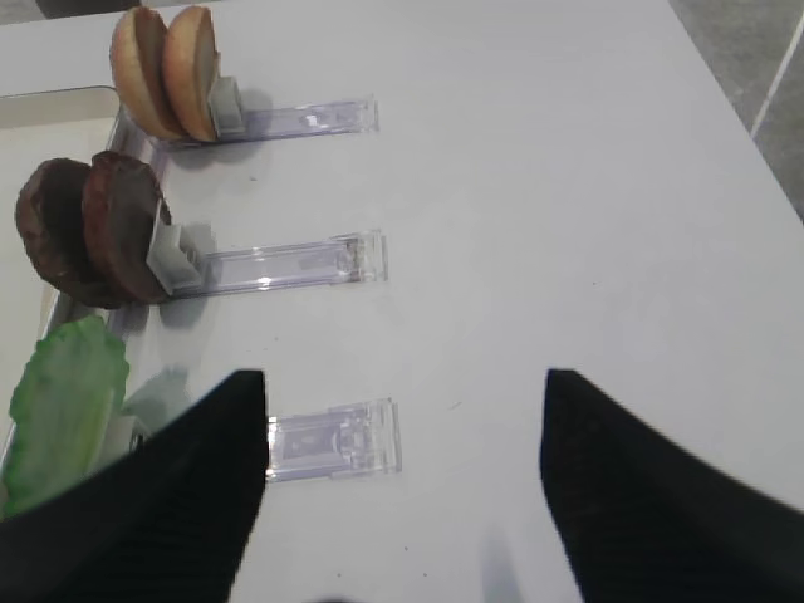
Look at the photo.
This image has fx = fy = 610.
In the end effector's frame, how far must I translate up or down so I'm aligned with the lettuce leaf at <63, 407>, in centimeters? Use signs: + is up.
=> -8.1
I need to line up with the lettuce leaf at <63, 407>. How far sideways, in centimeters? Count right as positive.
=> -14.7
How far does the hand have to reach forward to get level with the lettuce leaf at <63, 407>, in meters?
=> 0.126
